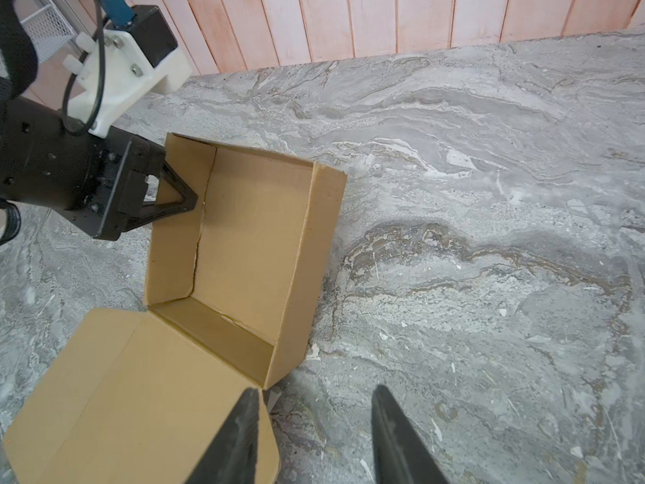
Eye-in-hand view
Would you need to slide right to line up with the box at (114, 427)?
No
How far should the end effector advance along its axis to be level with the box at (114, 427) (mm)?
72 millimetres
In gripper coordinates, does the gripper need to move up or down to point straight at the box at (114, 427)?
Down
